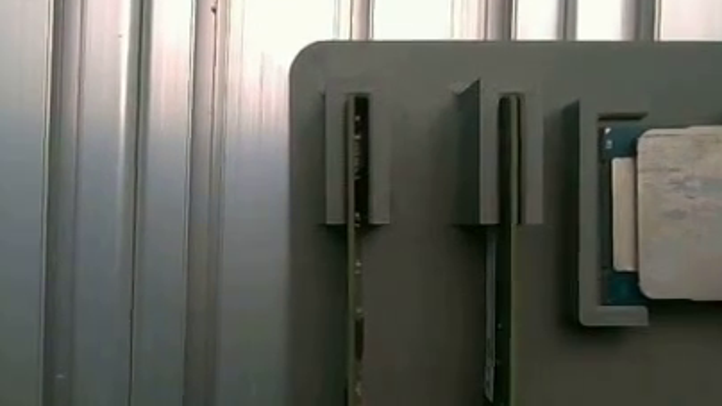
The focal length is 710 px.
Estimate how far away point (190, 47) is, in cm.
19.6
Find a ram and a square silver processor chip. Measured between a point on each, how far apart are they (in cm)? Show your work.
Ram: pixel (354, 333), depth ≈ 16.9 cm
Square silver processor chip: pixel (712, 215), depth ≈ 17.4 cm
Offset in the image plane ≈ 9.4 cm
Depth offset = 17.4 - 16.9 = 0.5 cm
Distance = √(offset in the image plane² + depth offset²) = √(9.4² + 0.5²) = 9.4 cm
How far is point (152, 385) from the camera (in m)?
0.20
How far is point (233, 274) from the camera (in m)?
0.19
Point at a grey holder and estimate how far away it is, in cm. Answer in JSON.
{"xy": [422, 333], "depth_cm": 18.8}
